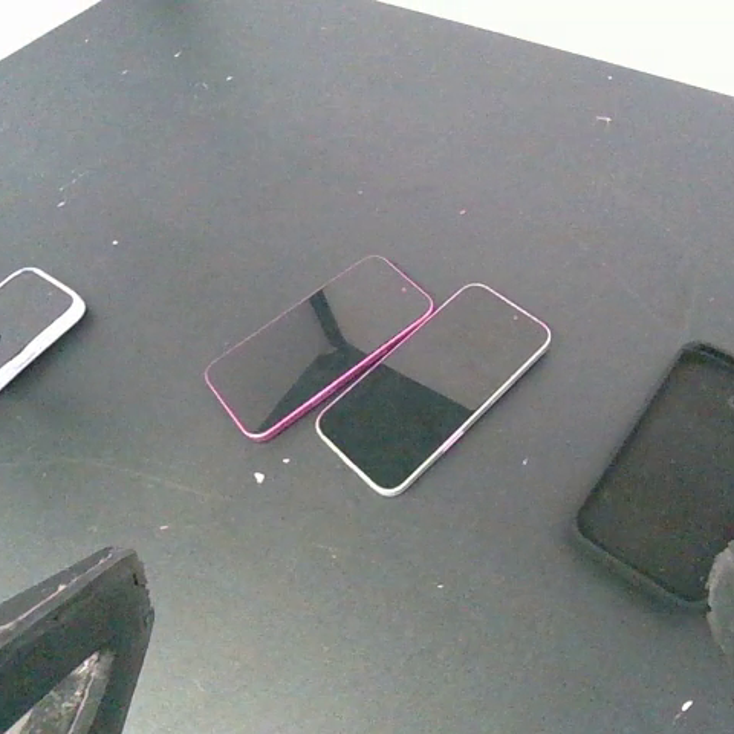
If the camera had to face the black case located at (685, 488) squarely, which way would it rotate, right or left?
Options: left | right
right
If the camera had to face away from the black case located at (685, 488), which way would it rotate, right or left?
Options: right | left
left
